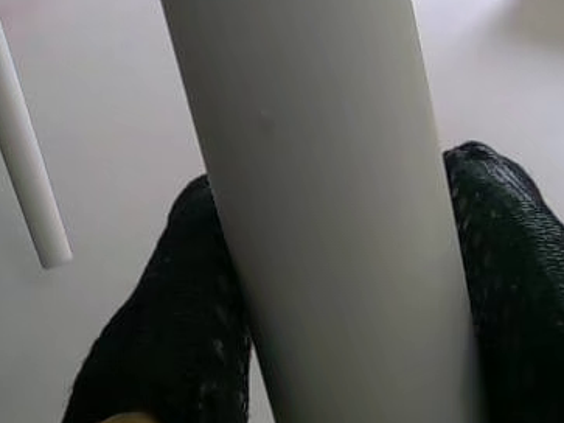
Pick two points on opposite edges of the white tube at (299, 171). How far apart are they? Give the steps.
True span ≈ 2.5 cm
Edge pixels: (214, 189), (439, 142)
Span in the image = √((439 − 214)² + (189 − 142)²) = 230 px
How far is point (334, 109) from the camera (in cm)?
6.2
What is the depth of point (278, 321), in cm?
6.8
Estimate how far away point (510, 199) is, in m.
0.07
